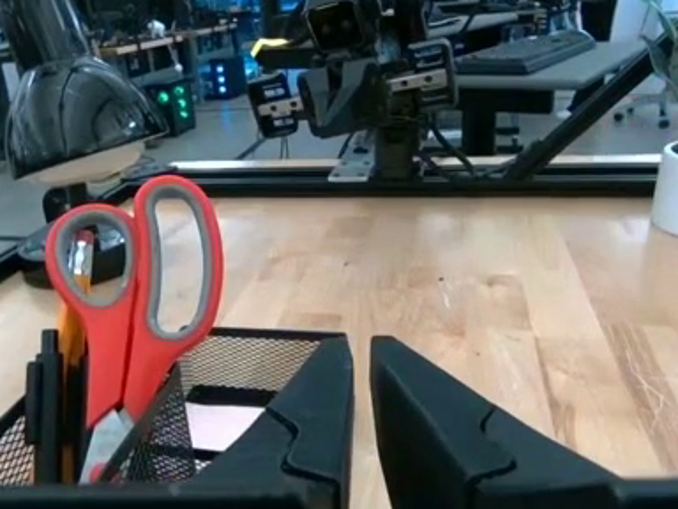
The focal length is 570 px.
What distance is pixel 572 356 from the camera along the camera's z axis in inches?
15.12

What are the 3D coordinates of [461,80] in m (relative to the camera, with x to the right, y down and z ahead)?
(0.226, -0.323, 1.077)

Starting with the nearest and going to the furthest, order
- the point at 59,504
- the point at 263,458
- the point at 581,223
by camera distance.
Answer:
the point at 59,504 → the point at 263,458 → the point at 581,223

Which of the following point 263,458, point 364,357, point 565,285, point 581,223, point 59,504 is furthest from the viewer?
point 581,223

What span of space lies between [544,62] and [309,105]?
2.605ft

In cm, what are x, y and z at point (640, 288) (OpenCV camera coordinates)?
(23.4, 2.7, 46.0)

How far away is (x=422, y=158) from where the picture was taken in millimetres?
692

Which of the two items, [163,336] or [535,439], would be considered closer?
[535,439]

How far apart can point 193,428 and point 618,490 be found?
325mm

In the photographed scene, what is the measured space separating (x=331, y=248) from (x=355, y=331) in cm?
15.8

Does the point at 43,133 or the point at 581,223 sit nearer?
the point at 43,133

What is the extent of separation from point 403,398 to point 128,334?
0.151 metres

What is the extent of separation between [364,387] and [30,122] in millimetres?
306

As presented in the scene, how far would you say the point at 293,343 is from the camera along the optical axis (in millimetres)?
346

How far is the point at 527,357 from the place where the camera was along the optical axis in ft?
1.261

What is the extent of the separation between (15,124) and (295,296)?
0.832 feet

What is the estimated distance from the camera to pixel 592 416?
13.01 inches

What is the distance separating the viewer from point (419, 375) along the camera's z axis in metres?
0.087

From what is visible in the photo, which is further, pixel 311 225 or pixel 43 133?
pixel 311 225

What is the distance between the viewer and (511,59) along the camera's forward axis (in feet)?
3.473

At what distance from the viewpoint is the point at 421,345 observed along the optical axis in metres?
0.403

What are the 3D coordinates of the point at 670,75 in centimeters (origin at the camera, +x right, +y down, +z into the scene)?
(28.8, -15.7, 51.6)

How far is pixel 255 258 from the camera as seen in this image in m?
0.556
